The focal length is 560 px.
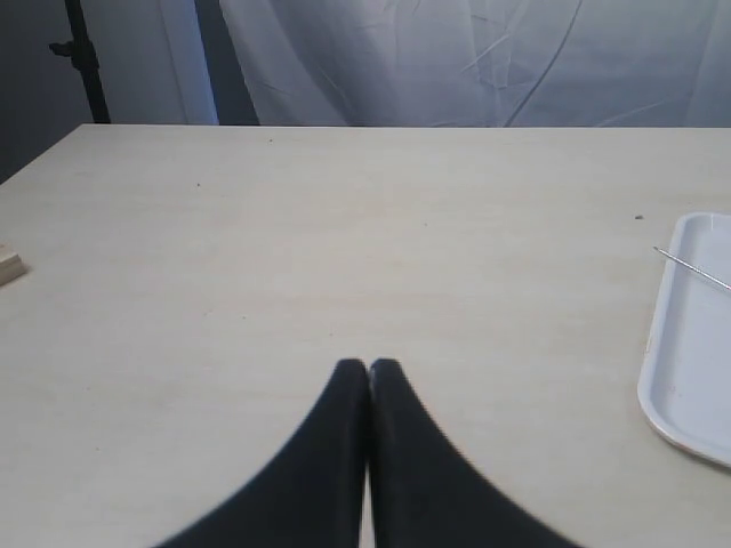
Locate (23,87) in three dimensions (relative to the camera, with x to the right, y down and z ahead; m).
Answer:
(-0.581, -0.274, 0.969)

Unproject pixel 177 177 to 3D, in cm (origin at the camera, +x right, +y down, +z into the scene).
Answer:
(-19.2, -7.2, 58.2)

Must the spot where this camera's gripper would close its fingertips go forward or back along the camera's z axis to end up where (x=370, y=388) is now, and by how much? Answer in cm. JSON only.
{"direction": "back", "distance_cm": 1.9}

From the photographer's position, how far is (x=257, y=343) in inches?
14.71

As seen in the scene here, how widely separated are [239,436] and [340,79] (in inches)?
25.90

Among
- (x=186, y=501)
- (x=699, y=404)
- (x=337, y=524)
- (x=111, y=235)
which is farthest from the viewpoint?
(x=111, y=235)

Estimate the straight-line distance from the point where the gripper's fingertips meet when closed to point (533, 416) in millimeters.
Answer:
228

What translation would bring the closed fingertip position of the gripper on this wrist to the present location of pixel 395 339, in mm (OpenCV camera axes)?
(19, 29, 252)

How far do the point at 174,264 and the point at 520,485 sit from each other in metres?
0.304

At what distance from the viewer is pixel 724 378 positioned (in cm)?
33.3

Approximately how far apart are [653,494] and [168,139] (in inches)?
23.17

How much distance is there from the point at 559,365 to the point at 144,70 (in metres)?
0.933

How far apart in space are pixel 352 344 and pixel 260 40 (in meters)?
0.668

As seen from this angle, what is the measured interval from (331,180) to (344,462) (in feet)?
1.624

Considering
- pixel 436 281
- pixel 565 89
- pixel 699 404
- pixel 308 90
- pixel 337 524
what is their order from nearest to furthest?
pixel 337 524 → pixel 699 404 → pixel 436 281 → pixel 565 89 → pixel 308 90

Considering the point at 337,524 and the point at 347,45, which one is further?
the point at 347,45

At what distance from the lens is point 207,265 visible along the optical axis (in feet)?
1.473

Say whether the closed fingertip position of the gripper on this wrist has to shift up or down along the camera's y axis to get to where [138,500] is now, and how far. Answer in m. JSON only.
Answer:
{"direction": "down", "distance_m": 0.095}

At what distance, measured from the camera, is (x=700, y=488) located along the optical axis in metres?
0.279

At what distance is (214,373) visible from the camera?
0.353 m

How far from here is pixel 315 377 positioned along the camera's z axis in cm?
34.7

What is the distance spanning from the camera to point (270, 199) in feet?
1.757

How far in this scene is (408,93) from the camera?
0.821 m

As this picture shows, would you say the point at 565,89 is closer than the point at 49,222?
No

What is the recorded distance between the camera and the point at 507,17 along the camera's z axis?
73.6cm

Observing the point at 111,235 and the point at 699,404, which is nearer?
the point at 699,404

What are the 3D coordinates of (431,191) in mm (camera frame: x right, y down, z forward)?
(64, -54, 538)
